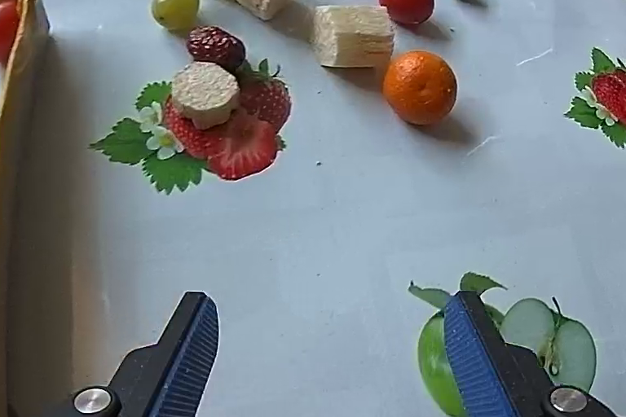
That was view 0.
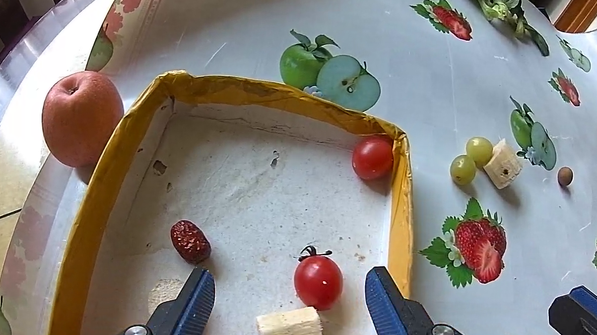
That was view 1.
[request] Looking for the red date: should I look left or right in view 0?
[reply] left
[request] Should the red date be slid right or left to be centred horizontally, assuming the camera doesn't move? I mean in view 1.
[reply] right
